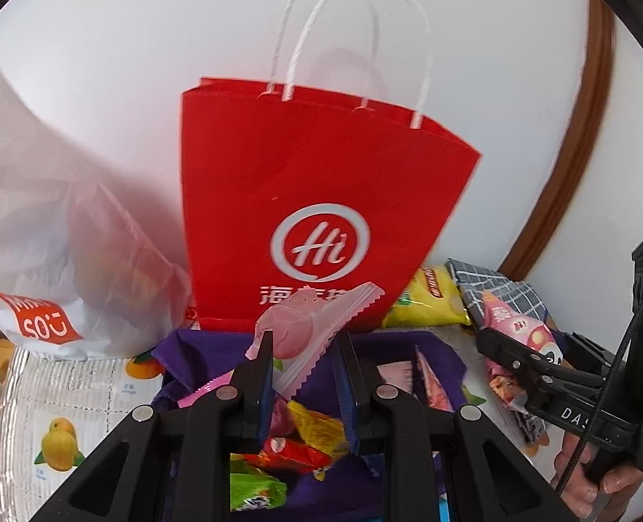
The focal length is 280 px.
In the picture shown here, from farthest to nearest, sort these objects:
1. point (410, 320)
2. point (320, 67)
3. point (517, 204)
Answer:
point (517, 204), point (410, 320), point (320, 67)

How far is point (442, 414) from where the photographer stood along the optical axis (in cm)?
6.8

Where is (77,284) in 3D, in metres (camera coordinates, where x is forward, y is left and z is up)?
(0.148, 0.181, -0.016)

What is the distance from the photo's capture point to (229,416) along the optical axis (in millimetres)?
67

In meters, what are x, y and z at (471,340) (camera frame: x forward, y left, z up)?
(0.398, -0.249, -0.128)

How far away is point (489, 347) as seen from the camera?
0.15 meters

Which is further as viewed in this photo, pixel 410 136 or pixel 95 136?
pixel 95 136

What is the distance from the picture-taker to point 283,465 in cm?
17.7

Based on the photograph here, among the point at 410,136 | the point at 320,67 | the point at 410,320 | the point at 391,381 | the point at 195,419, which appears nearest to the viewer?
the point at 195,419

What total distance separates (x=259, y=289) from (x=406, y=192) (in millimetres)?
156

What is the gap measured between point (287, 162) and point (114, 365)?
0.943 feet

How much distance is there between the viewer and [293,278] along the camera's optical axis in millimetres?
254

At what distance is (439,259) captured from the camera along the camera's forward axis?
50.5cm

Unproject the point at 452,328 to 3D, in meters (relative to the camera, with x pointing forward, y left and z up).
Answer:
(0.415, -0.218, -0.109)

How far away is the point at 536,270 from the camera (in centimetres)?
53.6

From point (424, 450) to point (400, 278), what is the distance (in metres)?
0.24

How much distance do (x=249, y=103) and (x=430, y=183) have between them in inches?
5.82

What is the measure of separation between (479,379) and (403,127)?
1.194 ft

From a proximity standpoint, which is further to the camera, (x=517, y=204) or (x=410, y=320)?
(x=517, y=204)

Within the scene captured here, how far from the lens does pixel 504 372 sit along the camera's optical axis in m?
0.14

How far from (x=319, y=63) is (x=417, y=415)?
1.007 ft

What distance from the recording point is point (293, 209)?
0.671 ft
